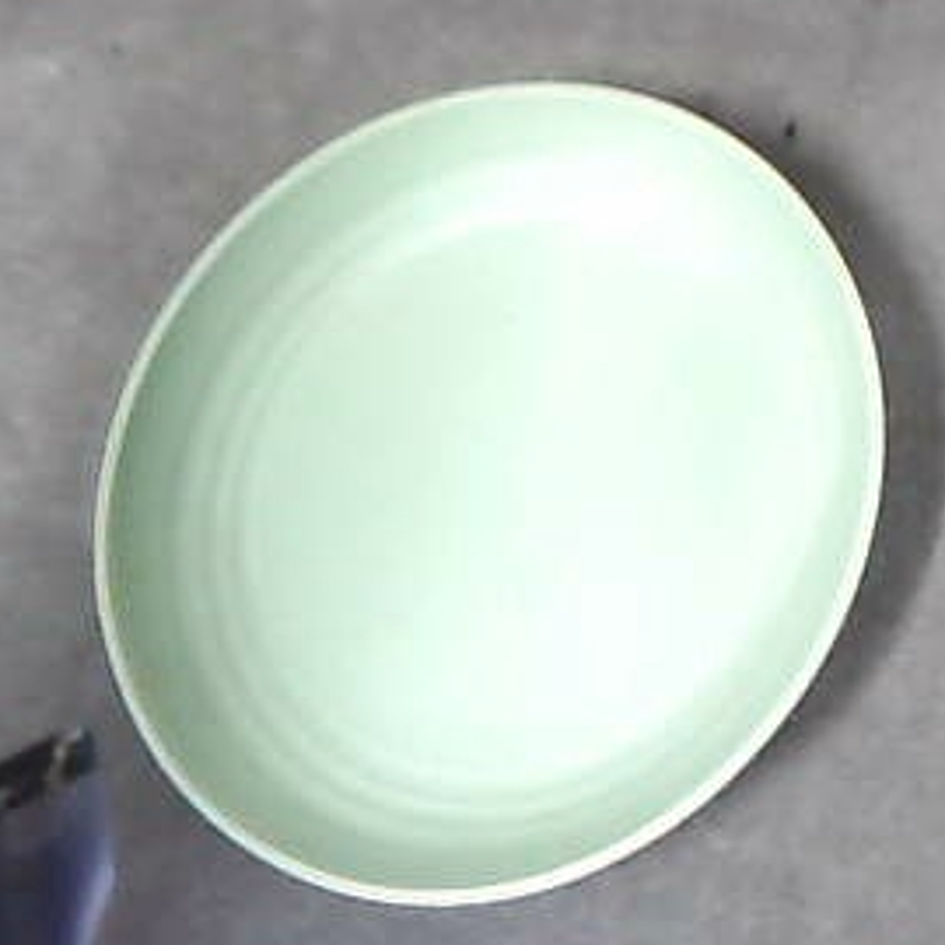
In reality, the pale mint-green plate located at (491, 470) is 199 mm wide.
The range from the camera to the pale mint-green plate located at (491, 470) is 391 mm.
